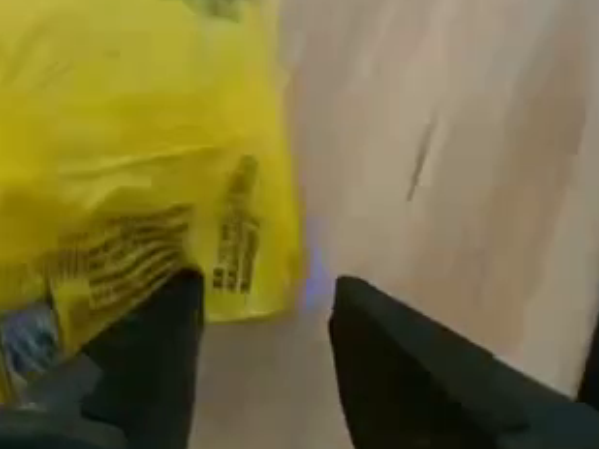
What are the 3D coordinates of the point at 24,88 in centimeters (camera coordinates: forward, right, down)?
(8.6, -4.0, -2.0)

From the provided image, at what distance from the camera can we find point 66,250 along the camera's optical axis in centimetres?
9.1

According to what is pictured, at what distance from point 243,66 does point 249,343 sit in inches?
1.94

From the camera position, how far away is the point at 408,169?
0.129 m

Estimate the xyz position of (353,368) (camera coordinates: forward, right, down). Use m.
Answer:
(0.093, 0.007, 0.020)

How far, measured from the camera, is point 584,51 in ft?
0.501

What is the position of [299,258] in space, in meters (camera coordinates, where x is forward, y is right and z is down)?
(0.117, -0.001, 0.006)

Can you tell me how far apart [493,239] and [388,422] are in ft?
0.223

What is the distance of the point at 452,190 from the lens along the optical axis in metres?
0.134

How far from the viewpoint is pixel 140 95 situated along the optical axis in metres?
0.095

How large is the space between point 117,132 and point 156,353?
37 mm

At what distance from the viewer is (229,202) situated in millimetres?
107

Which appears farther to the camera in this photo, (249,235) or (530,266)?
(530,266)

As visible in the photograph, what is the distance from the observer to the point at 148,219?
3.89 inches

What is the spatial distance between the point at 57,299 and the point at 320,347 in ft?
0.171

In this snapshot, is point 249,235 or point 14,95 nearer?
point 14,95

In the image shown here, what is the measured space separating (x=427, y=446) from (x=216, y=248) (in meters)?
0.049

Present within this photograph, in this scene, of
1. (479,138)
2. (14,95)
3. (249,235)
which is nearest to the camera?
(14,95)

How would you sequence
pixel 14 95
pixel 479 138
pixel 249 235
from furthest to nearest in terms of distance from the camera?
pixel 479 138 > pixel 249 235 > pixel 14 95

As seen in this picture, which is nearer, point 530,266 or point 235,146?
point 235,146

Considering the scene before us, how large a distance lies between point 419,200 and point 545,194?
33 millimetres

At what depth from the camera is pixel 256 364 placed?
116 millimetres

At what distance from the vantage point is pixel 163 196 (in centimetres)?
10.0
